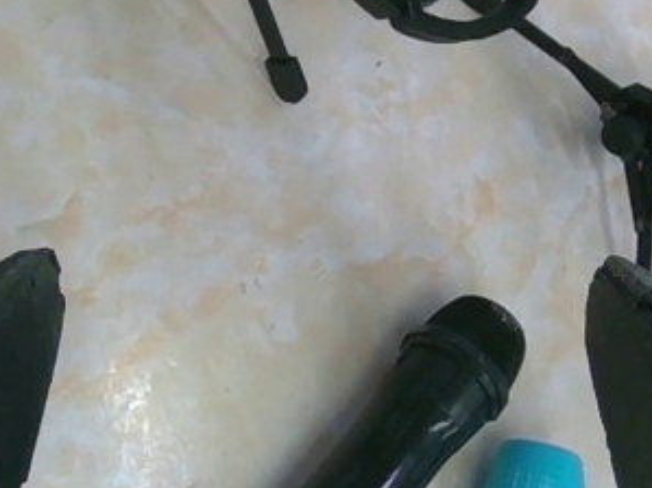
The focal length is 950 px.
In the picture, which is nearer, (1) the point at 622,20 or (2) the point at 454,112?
(2) the point at 454,112

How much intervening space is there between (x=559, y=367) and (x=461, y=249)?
0.080 meters

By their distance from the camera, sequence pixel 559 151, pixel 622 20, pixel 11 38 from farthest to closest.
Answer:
pixel 622 20 → pixel 559 151 → pixel 11 38

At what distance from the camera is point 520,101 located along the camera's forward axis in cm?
50.0

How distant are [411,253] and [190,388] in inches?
4.99

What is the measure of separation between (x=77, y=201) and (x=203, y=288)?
0.061 metres

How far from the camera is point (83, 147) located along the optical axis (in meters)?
0.361

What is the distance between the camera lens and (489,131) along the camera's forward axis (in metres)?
0.483

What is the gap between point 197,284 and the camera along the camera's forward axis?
37.6 centimetres

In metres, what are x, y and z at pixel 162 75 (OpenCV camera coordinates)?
(-0.068, -0.070, 0.386)

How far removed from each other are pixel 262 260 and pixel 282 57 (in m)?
0.088

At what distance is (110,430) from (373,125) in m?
0.186

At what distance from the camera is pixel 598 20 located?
552 millimetres

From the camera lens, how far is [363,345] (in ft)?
1.358

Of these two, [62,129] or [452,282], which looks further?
[452,282]

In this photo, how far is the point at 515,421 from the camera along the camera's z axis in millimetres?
452

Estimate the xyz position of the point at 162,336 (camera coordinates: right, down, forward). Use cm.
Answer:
(-6.3, 3.5, 36.4)

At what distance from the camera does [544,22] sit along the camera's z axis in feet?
1.718

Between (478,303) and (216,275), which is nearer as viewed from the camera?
(216,275)

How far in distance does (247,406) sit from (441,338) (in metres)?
0.083

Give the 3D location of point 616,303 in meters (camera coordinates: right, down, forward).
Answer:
(0.041, 0.008, 0.134)

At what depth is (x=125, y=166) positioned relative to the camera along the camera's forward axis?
369 millimetres

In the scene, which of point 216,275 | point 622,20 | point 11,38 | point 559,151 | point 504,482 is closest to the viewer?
point 11,38
